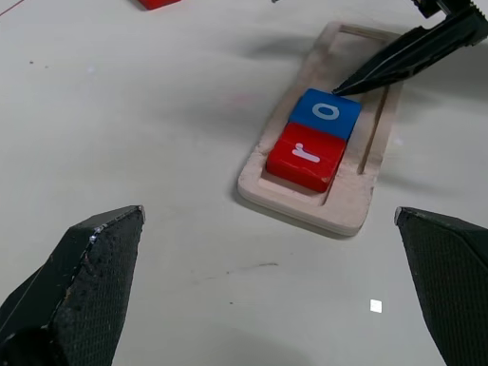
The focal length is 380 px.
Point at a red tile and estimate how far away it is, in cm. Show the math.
Position in the image: (305, 157)
Opposite edges: (276, 144), (336, 168)
Span in pixels = √((336 − 276)² + (168 − 144)²) = 65 px
Real span ≈ 3.1 cm
Depth = focal length × real span / span in pixels = 380 × 3.1 / 65 = 18.1 cm
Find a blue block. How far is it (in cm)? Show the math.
Position in the image: (326, 112)
Opposite edges: (297, 102), (355, 122)
Span in pixels = √((355 − 297)² + (122 − 102)²) = 61 px
Real span ≈ 3.2 cm
Depth = focal length × real span / span in pixels = 380 × 3.2 / 61 = 19.9 cm
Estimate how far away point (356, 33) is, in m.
0.261
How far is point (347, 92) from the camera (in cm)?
21.0
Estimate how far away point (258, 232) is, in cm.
16.5
